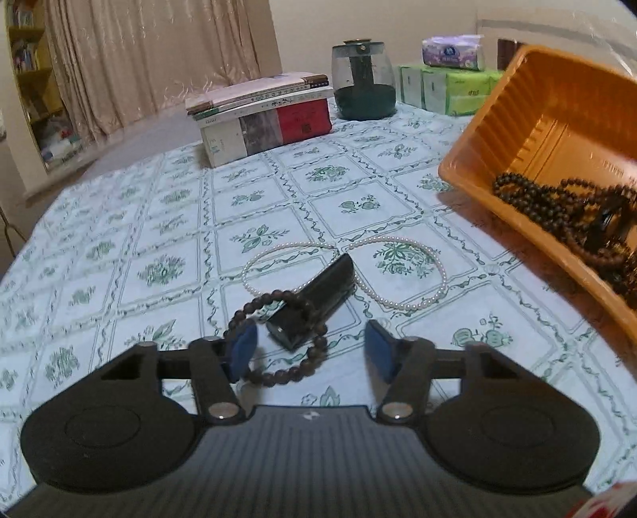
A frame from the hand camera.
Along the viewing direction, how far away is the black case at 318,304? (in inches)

6.8 in

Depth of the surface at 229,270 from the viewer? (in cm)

23.4 cm

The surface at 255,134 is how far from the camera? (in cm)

45.0 cm

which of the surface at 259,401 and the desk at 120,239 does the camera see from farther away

the desk at 120,239

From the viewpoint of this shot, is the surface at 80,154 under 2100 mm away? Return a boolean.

true

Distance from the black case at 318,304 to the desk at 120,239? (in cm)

27.7 cm

